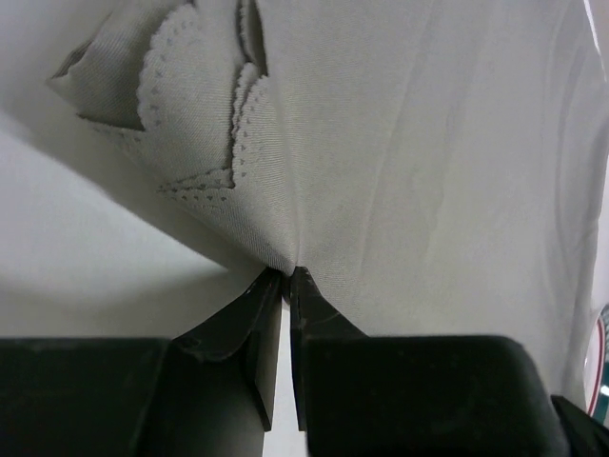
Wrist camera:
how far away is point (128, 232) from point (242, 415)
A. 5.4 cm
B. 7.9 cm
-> B.
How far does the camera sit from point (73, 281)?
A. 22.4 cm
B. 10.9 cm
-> B.
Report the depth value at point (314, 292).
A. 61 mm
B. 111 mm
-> B.
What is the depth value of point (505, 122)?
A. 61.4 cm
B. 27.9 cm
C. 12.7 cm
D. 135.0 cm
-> B.
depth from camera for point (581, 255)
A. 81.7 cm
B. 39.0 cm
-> B.
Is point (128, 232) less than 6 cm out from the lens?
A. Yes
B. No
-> B.
